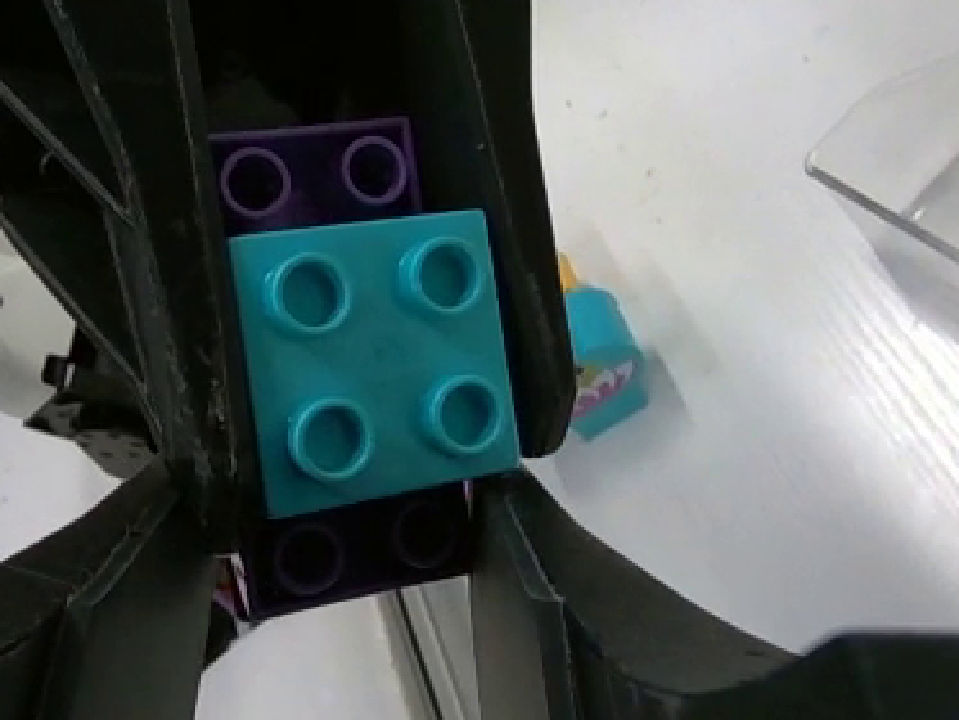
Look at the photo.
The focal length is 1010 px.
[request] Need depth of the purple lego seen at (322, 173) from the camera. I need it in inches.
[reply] 5.2
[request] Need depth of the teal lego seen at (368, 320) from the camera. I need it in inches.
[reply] 4.6
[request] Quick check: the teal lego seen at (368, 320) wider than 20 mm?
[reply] Yes.
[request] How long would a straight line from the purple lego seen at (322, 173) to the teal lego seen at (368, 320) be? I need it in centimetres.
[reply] 2.6
